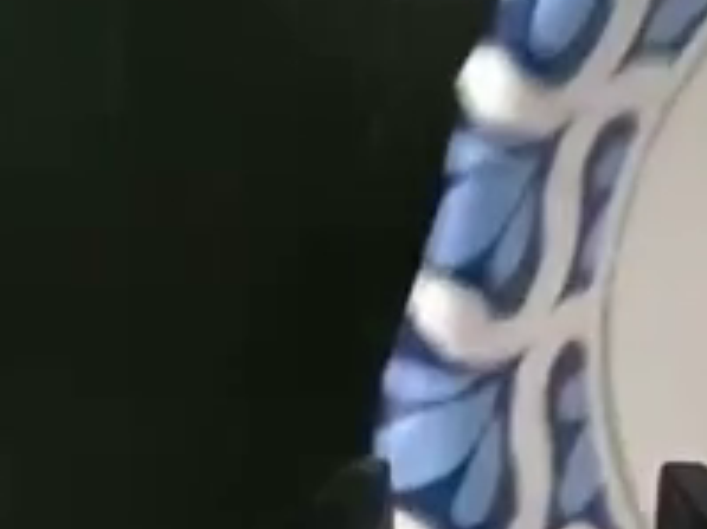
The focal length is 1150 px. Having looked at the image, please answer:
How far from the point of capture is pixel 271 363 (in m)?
0.179

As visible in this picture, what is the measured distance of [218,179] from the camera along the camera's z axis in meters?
0.176

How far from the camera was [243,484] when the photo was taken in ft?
0.598

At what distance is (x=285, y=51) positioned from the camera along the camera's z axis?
0.561 ft

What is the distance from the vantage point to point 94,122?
0.585 ft

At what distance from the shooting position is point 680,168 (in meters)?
0.145

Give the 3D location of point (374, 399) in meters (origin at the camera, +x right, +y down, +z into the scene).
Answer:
(0.003, 0.021, 0.176)

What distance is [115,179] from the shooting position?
17.9 cm

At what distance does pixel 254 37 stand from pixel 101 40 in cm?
2.4

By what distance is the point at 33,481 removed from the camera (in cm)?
18.9

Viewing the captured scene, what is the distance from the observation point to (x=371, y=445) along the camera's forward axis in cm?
17.7

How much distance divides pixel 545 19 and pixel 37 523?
0.404ft

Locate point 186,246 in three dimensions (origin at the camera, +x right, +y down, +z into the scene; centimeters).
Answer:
(-2.5, -0.3, 17.8)

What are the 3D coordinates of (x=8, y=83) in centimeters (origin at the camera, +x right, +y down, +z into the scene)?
(-5.2, -2.7, 18.0)
